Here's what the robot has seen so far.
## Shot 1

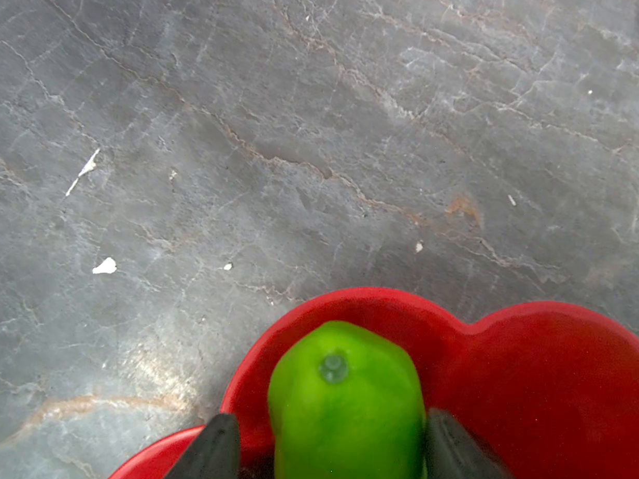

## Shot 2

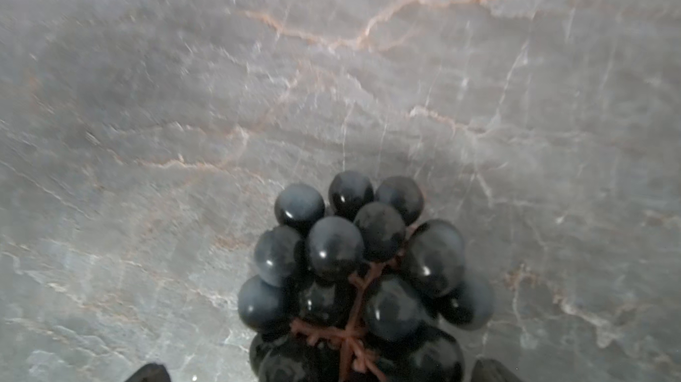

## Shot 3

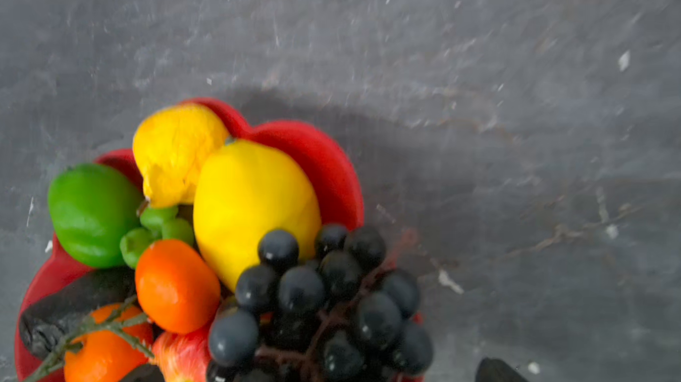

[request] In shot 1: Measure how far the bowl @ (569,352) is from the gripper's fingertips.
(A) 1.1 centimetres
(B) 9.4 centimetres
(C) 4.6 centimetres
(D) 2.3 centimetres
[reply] B
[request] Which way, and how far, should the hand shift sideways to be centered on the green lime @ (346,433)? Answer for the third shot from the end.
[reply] Right: 0.5 centimetres
